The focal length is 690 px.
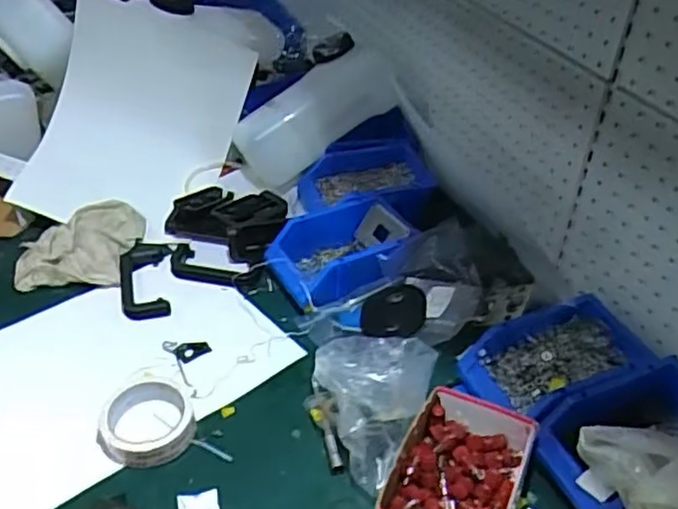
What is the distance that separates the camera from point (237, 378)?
32.20 inches

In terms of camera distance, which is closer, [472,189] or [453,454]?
[453,454]

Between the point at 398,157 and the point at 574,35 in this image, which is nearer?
the point at 574,35

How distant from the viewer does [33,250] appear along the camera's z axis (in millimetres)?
932

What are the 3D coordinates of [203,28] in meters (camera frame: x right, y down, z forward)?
(-0.198, -0.329, 1.004)

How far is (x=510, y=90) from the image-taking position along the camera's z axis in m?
0.919

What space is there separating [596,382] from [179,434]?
0.441m

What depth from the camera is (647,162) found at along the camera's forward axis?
0.740 m

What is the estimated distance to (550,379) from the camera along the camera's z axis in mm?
773

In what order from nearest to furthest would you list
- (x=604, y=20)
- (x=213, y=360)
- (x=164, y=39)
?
(x=604, y=20) < (x=213, y=360) < (x=164, y=39)

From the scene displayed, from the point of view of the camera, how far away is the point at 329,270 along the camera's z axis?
89.1 centimetres

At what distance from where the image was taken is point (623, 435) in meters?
0.532

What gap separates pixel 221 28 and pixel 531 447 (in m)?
0.704

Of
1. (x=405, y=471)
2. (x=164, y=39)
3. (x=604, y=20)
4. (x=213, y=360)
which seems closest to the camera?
(x=405, y=471)

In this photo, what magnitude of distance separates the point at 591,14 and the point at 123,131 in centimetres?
79.8

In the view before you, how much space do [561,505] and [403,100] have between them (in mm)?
682

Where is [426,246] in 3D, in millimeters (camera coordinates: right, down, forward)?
(116, -10, 912)

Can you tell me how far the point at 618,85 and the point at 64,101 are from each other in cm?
84.1

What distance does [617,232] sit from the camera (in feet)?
2.645

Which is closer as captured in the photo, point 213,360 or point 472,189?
point 213,360

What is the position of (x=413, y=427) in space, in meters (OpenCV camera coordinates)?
(0.076, 0.177, 0.704)

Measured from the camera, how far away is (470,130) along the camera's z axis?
3.356 feet

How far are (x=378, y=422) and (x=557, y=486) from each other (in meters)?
0.191
